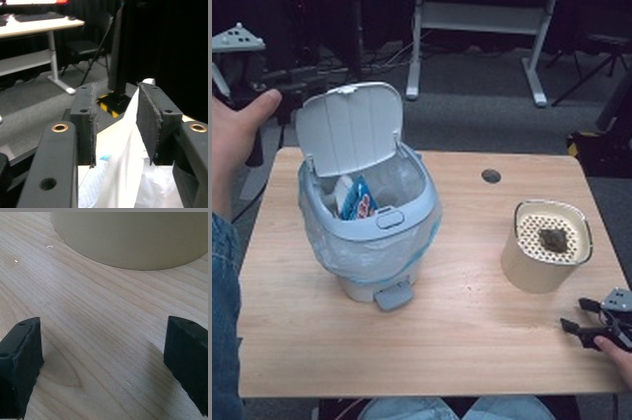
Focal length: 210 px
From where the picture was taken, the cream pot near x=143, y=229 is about 4.5 inches away.
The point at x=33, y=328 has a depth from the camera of 3.1 inches.
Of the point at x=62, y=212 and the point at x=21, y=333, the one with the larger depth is the point at x=62, y=212.
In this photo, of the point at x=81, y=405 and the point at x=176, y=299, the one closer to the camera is the point at x=81, y=405.
